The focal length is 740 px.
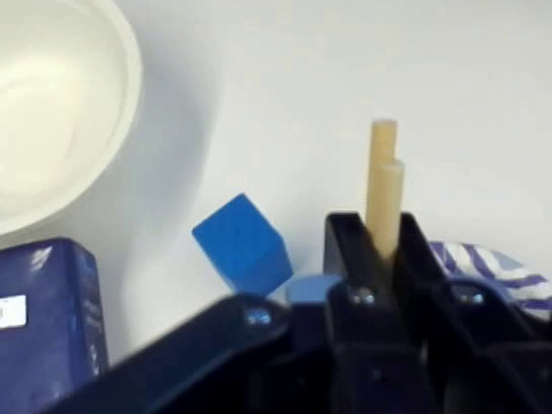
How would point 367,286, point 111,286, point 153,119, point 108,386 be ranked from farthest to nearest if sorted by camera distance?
point 153,119 → point 111,286 → point 367,286 → point 108,386

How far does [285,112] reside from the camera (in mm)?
406

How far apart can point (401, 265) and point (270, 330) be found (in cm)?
3.9

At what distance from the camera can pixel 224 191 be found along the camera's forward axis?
0.393 metres

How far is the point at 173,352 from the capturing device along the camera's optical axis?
11.0cm

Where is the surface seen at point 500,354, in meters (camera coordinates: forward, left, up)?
(0.105, -0.031, -0.020)

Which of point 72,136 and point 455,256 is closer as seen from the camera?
point 455,256

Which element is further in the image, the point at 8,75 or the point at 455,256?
the point at 8,75

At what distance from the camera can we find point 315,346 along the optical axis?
0.123m

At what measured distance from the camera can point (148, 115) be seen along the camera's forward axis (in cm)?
41.2

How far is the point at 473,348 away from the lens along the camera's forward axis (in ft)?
0.371

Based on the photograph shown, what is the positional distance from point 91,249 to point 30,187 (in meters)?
0.048

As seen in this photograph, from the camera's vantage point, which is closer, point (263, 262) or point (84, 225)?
point (263, 262)

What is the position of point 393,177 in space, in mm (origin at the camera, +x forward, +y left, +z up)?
(161, -25, 6)

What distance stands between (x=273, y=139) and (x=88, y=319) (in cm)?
13.5

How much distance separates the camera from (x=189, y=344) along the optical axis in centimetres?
11.3

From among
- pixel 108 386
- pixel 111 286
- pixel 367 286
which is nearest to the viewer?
pixel 108 386

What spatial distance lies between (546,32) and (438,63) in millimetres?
60

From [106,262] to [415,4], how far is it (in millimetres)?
224

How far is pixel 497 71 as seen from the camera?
40.4cm

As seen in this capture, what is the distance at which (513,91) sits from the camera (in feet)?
1.310

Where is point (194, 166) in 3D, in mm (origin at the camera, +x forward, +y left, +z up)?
(399, 44, 22)

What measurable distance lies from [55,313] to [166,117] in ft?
0.429
